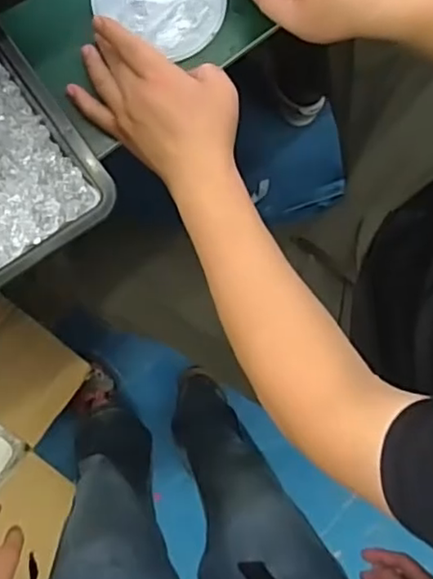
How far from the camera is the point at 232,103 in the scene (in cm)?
54.4

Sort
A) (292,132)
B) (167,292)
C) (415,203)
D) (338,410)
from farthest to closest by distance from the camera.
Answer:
1. (292,132)
2. (167,292)
3. (415,203)
4. (338,410)

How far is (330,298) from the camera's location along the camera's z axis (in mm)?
730

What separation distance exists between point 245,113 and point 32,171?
97.0 centimetres

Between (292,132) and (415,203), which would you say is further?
(292,132)

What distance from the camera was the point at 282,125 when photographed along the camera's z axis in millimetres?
1407

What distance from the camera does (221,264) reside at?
53.6 centimetres

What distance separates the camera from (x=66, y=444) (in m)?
1.287

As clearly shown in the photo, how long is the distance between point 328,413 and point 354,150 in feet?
1.468

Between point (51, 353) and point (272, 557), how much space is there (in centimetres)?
51.6

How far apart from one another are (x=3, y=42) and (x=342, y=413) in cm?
40.3

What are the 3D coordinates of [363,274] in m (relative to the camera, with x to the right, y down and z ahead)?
(0.160, -0.019, 0.702)

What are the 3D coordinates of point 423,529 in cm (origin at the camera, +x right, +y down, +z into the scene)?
(13.9, 16.0, 46.3)

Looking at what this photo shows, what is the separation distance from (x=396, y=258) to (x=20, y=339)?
62.9 centimetres

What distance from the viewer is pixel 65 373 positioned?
1053 millimetres

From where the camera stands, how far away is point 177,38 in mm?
584

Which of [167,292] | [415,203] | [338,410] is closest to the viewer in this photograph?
[338,410]

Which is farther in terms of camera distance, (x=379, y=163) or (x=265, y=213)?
(x=265, y=213)

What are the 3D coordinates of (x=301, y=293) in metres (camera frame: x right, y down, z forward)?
(0.070, 0.001, 0.529)

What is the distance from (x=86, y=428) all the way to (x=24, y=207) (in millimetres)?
820

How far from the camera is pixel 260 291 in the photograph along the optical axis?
1.716ft

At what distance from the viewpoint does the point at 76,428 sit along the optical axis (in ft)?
4.205
